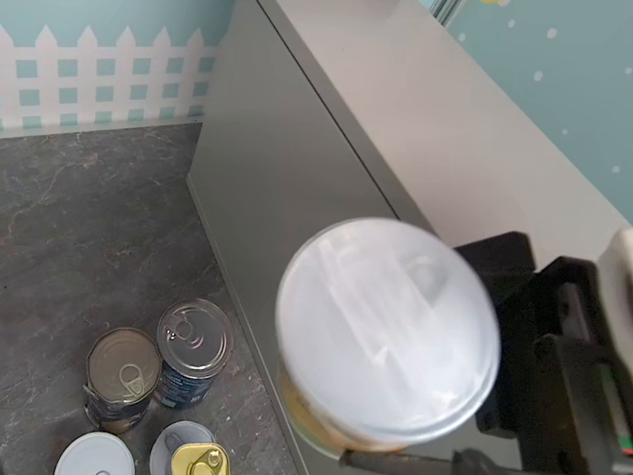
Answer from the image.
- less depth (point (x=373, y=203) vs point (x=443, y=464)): Point (x=443, y=464)
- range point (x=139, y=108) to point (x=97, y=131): 9.6 cm
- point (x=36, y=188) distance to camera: 59.9 cm
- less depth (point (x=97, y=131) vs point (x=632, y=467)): Point (x=632, y=467)
